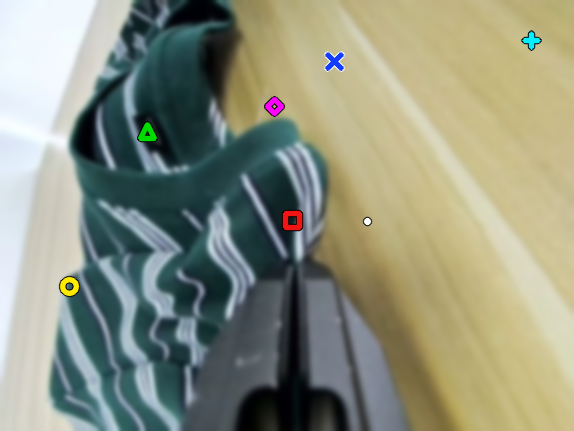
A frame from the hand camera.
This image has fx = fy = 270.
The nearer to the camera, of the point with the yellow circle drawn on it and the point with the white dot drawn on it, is the point with the white dot drawn on it.
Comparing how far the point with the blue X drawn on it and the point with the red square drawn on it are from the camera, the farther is the point with the blue X drawn on it.
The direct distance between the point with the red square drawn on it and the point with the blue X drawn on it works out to 78 mm.
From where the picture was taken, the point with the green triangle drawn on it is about 143 mm away.
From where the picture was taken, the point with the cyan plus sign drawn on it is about 76 mm away.
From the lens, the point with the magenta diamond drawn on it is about 141 mm away.
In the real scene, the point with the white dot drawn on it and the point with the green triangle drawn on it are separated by 123 mm, point to point.
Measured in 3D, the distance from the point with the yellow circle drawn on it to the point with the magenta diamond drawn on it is 158 mm.
